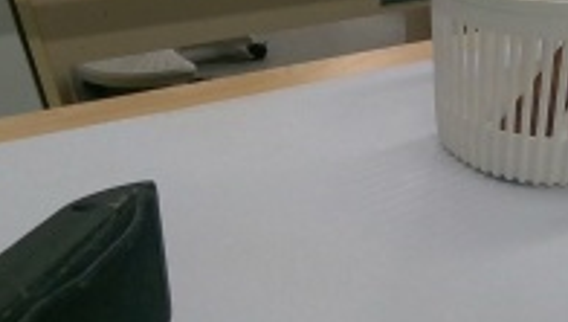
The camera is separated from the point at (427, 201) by 32cm.
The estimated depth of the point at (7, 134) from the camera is 50cm.
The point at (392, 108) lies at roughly 42cm from the camera.
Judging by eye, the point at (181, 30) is 150cm from the camera.
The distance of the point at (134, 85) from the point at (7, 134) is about 150cm.
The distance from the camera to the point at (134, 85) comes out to 197cm.
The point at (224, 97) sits 52cm from the camera.
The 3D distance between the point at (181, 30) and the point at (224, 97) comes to 103cm.
